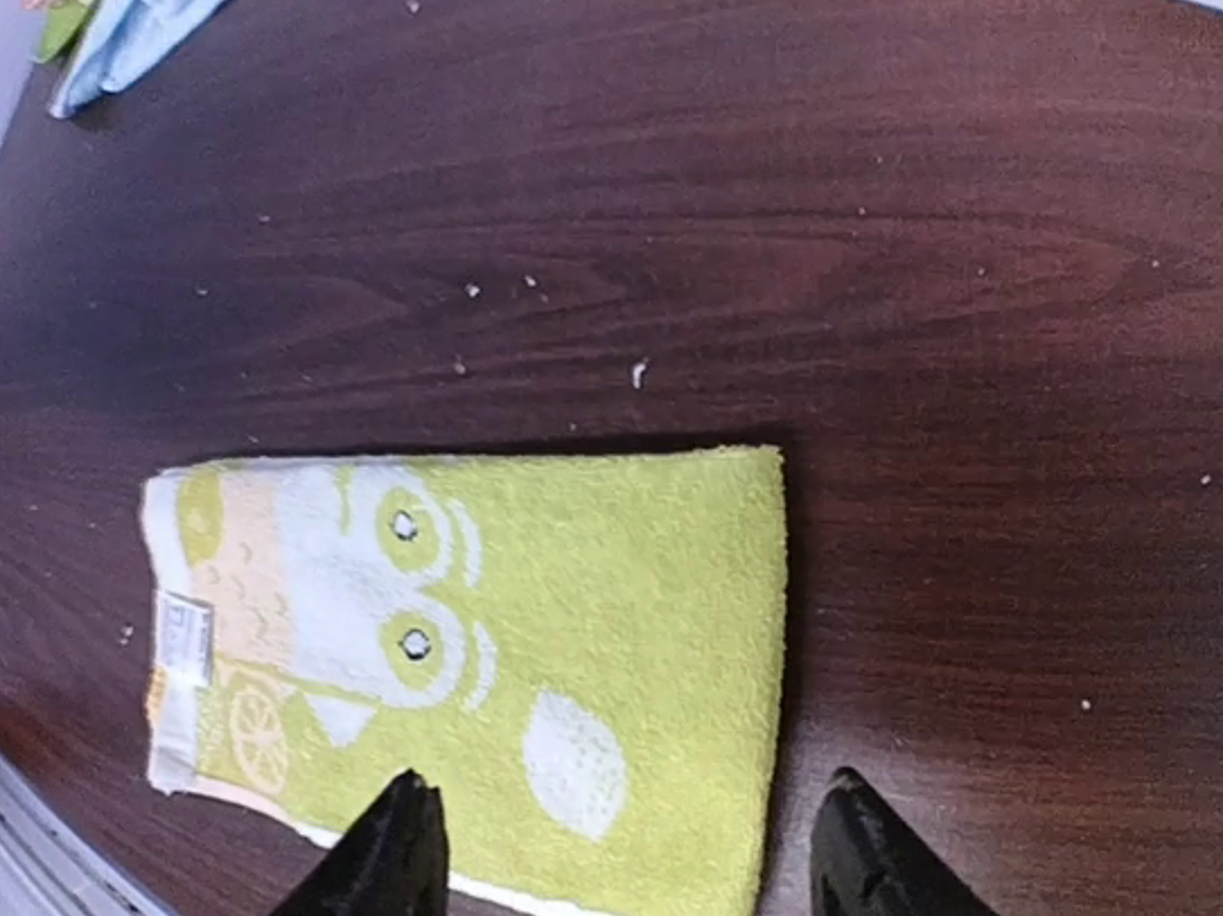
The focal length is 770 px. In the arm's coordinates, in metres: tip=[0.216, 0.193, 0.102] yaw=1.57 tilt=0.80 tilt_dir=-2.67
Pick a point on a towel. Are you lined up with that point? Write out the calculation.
Towel: at (544, 632)
Where the gripper would land, going straight down: (775, 726)
Offset right in the picture ≈ -0.060 m
Offset up in the picture ≈ 0.023 m
Picture right, in the arm's axes = (cos(yaw), sin(yaw)) = (cos(1.57), sin(1.57)) = (0.001, 1.000)
Picture up, in the arm's axes = (-sin(yaw), cos(yaw)) = (-1.000, 0.001)
Move = offset right × picture right + offset up × picture up = -0.060 × (0.001, 1.000) + 0.023 × (-1.000, 0.001) = (-0.023, -0.060) m
Goal = tip + move = (0.216, 0.193) + (-0.023, -0.060) = (0.193, 0.133) m
Distance to move = √((-0.023)² + (-0.060)²) = 0.064 m
Lined up (within 0.02 m)? 0.064 ≥ 0.02, so no
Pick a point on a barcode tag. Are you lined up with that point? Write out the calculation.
Barcode tag: at (183, 644)
Where the gripper would land, going straight down: (775, 726)
Offset right in the picture ≈ -0.216 m
Offset up in the picture ≈ 0.010 m
Picture right, in the arm's axes = (cos(yaw), sin(yaw)) = (cos(1.57), sin(1.57)) = (0.001, 1.000)
Picture up, in the arm's axes = (-sin(yaw), cos(yaw)) = (-1.000, 0.001)
Move = offset right × picture right + offset up × picture up = -0.216 × (0.001, 1.000) + 0.010 × (-1.000, 0.001) = (-0.010, -0.216) m
Goal = tip + move = (0.216, 0.193) + (-0.010, -0.216) = (0.206, -0.023) m
Distance to move = √((-0.010)² + (-0.216)²) = 0.216 m
Lined up (within 0.02 m)? 0.216 ≥ 0.02, so no
